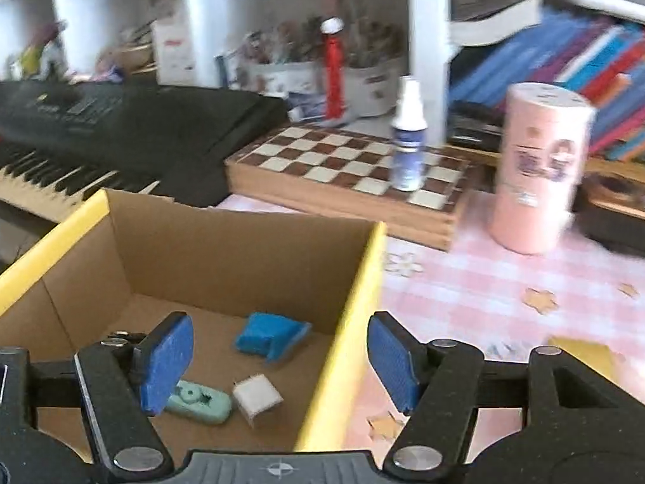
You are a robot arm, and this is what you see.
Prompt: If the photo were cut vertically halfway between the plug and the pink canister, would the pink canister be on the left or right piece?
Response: Right

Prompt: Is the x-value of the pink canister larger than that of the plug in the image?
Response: Yes

